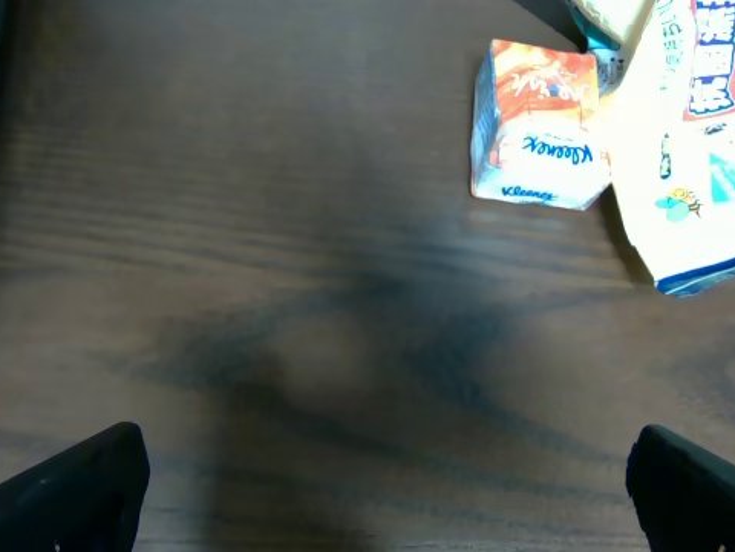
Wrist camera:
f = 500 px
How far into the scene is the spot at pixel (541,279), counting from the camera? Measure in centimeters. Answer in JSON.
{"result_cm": 21.4}
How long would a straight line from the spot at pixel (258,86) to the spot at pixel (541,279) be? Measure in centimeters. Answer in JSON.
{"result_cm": 16.6}
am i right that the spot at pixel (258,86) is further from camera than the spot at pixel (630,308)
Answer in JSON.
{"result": true}
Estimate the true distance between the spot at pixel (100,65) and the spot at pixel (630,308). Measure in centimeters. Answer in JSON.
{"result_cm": 27.8}
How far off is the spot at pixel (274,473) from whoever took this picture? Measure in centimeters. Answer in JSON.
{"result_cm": 18.2}
